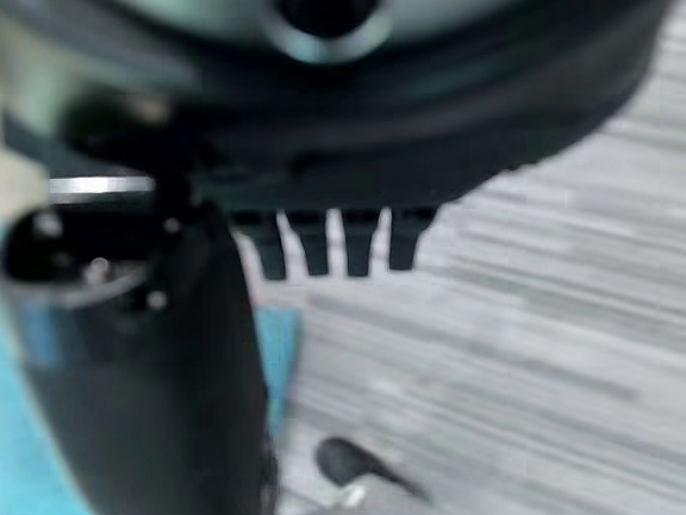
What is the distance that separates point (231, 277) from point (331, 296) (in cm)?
60.1

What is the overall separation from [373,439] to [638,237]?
1.857 ft

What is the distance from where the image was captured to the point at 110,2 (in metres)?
0.04

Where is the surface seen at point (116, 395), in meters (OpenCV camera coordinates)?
(-0.043, 0.026, 0.068)

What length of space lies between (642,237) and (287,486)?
731 mm

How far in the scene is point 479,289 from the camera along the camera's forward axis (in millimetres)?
625

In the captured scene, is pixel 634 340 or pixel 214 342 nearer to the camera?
pixel 214 342

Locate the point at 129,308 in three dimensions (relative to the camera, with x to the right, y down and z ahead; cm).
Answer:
(-3.7, 0.9, 6.3)

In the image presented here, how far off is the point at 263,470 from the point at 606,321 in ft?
2.11

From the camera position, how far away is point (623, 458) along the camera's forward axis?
19.26 inches

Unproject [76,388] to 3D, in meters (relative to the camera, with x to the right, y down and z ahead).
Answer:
(-0.050, 0.024, 0.067)

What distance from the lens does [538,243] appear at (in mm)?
633

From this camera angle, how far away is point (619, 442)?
1.631 ft

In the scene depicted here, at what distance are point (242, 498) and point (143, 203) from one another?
0.270 feet

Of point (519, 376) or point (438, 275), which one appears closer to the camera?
point (519, 376)

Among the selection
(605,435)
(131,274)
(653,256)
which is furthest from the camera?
(653,256)

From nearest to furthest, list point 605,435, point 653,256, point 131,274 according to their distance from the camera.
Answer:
point 131,274, point 605,435, point 653,256

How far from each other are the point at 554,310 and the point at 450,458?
0.29 metres

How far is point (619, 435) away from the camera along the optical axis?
0.50 m

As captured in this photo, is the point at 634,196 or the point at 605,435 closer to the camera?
the point at 605,435

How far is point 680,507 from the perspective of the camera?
45.2cm

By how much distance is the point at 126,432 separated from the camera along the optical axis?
2.87 inches

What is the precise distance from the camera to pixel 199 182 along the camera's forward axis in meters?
0.07
